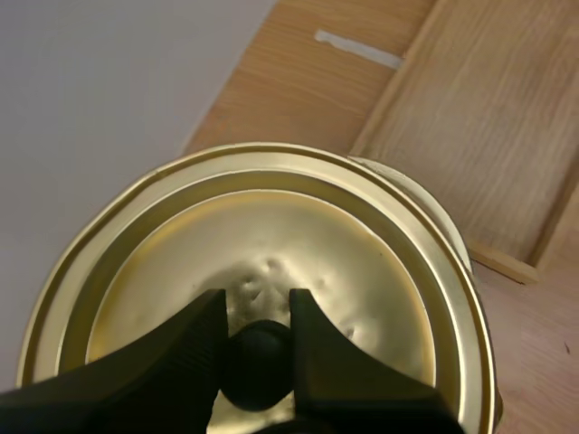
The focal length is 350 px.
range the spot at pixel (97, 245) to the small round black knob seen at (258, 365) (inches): 3.1
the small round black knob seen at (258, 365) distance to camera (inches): 4.4
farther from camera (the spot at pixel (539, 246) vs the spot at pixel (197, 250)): spot at pixel (539, 246)
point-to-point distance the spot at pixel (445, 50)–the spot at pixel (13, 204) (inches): 17.4
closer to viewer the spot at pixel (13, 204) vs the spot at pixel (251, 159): spot at pixel (251, 159)
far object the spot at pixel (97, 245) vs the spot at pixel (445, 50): spot at pixel (445, 50)
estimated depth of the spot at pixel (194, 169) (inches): 5.6
